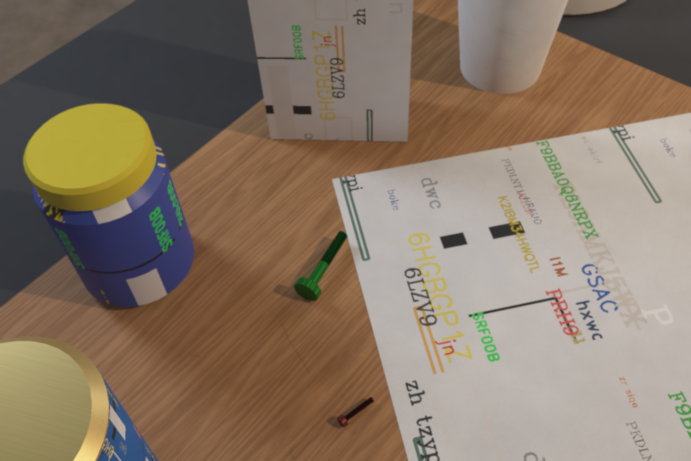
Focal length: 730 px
> Find the depth of the bolt at (310, 284). Use centimetres. A rough figure will do. Tell me briefly.
Looks like 38 cm.
> Who is nearer to the camera, the surface at (453, 0) or the jar at (111, 203)? Answer in a sentence.
The jar at (111, 203) is closest.
> Please report the distance between the lens and the surface at (139, 243). Use centimetres. A rough figure will do. Tell me briefly.
Looks like 35 cm.
> I want to know how far the surface at (564, 195) is from the camera. Use centimetres. A rough figure will do. Tell me briefly.
Approximately 43 cm.
> Depth ordering question: the surface at (689, 169) in front of the surface at (223, 11) relative to the camera?
Yes
> How far away from the viewer does the surface at (165, 364) sit in centimetres? A rough figure will do. Answer in a sentence.
Its depth is about 37 cm.
> How far back from the lens is the surface at (664, 202) in centimetres? A rough figure will do. Answer in a sentence.
That's 42 cm.
> Estimate the true distance between the jar at (111, 203) and the bolt at (310, 284). Use centimetres. A rough figure will do. Tell me briefly.
Roughly 11 cm in a straight line.
